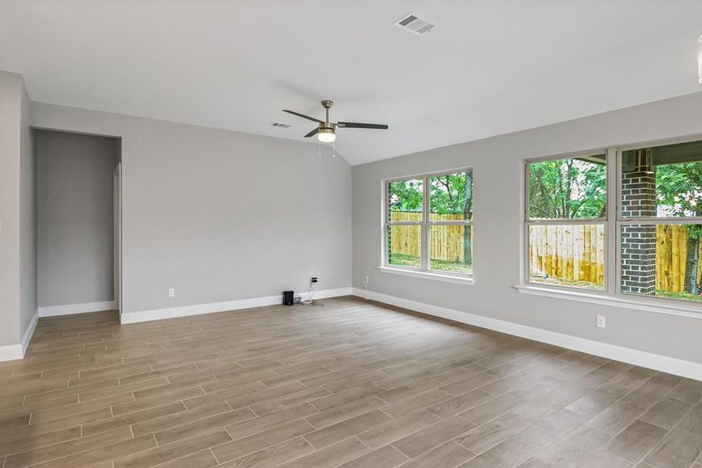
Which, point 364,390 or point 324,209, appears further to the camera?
point 324,209

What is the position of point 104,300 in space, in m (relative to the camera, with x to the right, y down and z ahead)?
(-3.92, 1.05, 6.08)

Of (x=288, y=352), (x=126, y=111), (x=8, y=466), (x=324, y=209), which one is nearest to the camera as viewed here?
(x=8, y=466)

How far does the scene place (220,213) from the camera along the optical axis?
5.96 metres

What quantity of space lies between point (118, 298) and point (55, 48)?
396 centimetres

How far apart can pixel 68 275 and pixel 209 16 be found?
4986 mm

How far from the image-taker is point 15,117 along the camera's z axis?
379cm

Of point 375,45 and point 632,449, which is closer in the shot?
point 632,449

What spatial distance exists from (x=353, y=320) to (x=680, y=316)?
357 centimetres

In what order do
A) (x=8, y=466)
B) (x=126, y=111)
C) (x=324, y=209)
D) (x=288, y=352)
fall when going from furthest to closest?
(x=324, y=209), (x=126, y=111), (x=288, y=352), (x=8, y=466)

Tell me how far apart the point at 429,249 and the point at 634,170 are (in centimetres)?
290

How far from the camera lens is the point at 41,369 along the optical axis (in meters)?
3.56

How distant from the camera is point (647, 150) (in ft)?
12.4

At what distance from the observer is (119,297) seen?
5.33 meters

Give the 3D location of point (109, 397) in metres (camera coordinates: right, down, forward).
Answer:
(-1.89, 1.28, 2.98)

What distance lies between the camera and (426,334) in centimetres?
475

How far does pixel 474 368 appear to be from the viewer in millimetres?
3608

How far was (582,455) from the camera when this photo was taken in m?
2.25

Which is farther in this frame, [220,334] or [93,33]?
[220,334]

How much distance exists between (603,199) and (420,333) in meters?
2.52

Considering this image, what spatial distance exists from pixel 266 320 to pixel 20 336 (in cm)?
266

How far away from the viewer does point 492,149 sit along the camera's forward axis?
16.3 feet

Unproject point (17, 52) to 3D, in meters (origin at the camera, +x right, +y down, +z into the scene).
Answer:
(-2.92, -1.59, 3.34)
